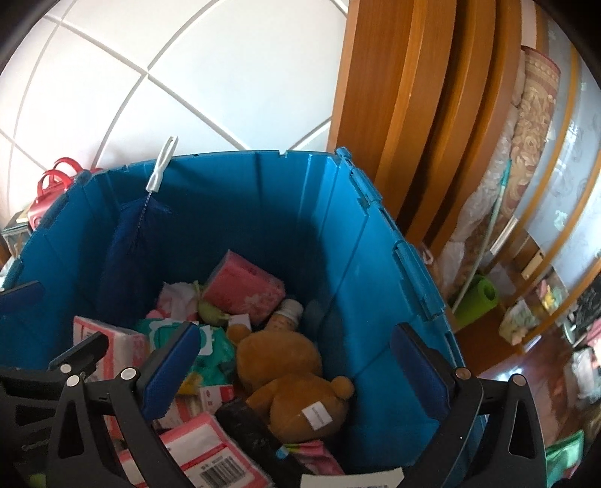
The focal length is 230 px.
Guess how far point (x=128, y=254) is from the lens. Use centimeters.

21.9 cm.

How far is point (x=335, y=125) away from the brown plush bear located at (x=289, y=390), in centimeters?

47.5 cm.

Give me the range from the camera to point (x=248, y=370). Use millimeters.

242 mm.

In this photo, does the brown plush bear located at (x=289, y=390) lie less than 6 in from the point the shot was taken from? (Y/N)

N.

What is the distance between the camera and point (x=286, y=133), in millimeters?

503 mm.

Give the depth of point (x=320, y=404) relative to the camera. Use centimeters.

18.2 cm.

